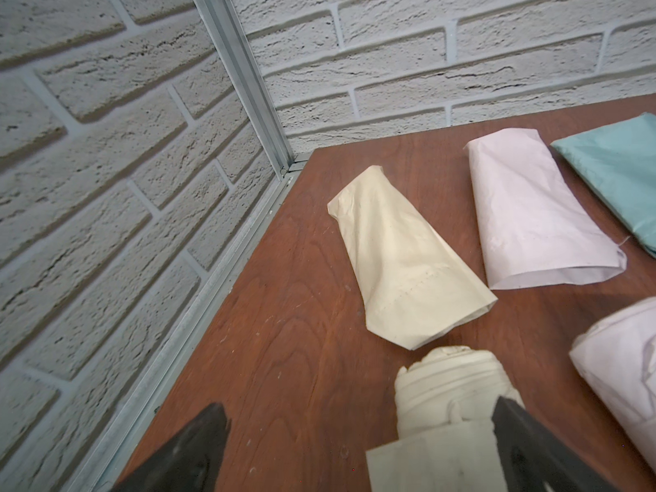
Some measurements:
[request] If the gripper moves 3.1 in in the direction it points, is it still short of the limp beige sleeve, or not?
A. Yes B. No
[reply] A. Yes
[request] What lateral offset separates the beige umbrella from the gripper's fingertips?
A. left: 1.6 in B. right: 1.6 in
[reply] B. right: 1.6 in
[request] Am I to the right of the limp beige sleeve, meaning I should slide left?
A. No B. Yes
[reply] A. No
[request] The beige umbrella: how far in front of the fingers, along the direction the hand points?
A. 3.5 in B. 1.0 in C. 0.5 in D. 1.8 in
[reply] B. 1.0 in
